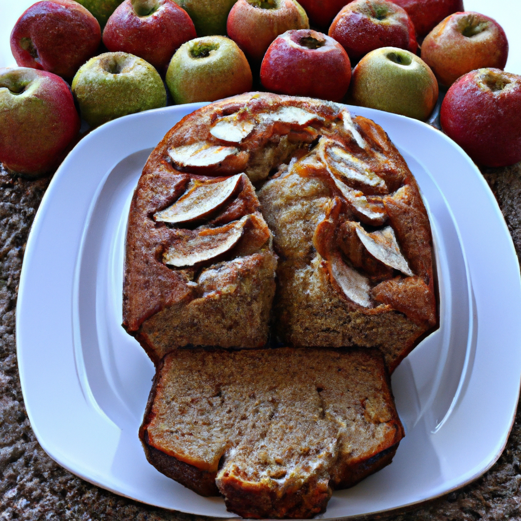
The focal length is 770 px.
**Question:** I'm curious how wide the apple cake loaf at (x=308, y=225) is.
**Answer:** about 7.2 in

**Question:** Does the red apple at (x=306, y=65) fit in 2 in of space side to side? Answer yes or no.
**Answer:** no

**Question:** Actual length of the yellow-green apple at (x=116, y=87), please.
**Answer:** about 2.7 in

**Question:** Depth to the yellow-green apple at (x=116, y=87), please.
**Answer:** about 23.1 in

**Question:** Give the true size of the cinnamon-dusted apple topping at (x=199, y=199) along its longest axis.
**Answer:** about 2.4 in

**Question:** Using depth, how far is the apple cake loaf at (x=308, y=225) from the cinnamon-dusted apple topping at (x=199, y=199)?
**Answer:** about 2.7 in

